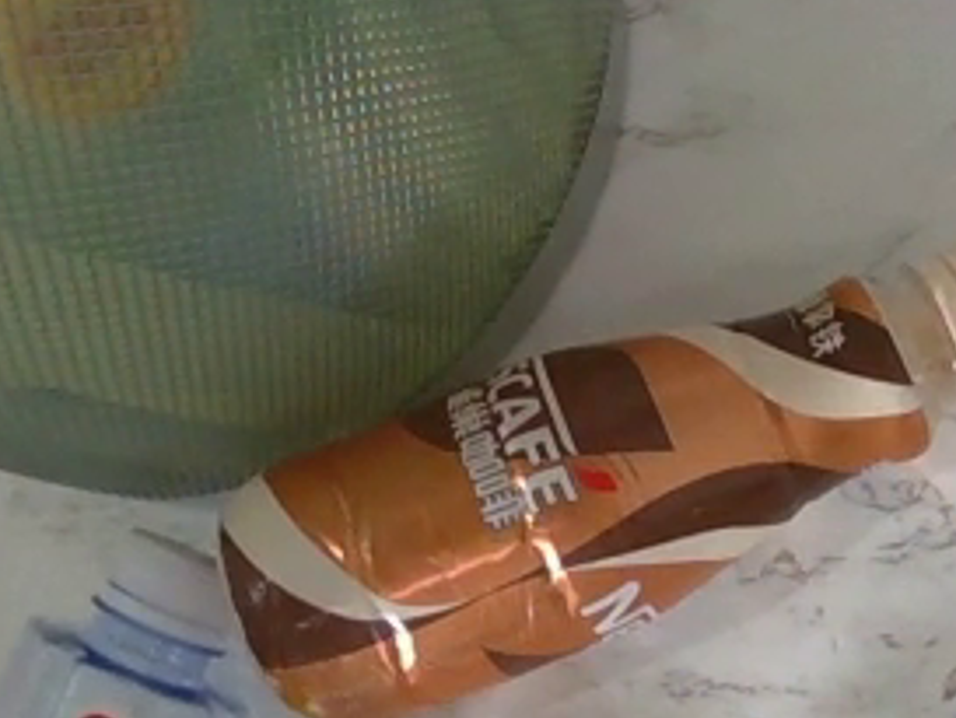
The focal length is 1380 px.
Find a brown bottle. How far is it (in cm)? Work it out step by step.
Location: (544, 523)
Edge pixels: (592, 348), (699, 588)
Apparent size = √((699 - 592)² + (588 - 348)²) = 263 px
True size ≈ 5.0 cm
Depth = focal length × true size / apparent size = 1380 × 5.0 / 263 = 26.2 cm
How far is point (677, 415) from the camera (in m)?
0.256
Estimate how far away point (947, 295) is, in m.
0.254
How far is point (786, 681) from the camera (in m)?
0.282
